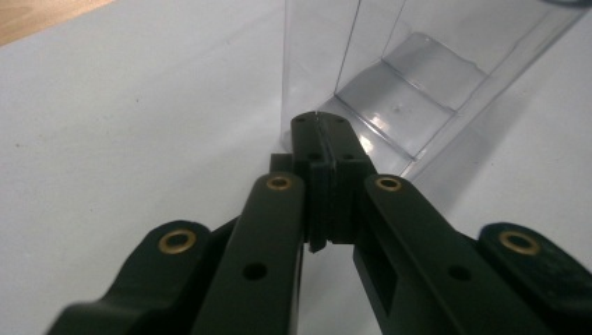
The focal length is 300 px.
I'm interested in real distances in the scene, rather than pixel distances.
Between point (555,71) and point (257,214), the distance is 21.5 cm.
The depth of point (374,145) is 14.8 cm.
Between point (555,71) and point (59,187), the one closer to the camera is point (59,187).
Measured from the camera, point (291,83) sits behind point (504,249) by 10.3 cm.
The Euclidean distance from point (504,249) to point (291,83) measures 12.9 cm.
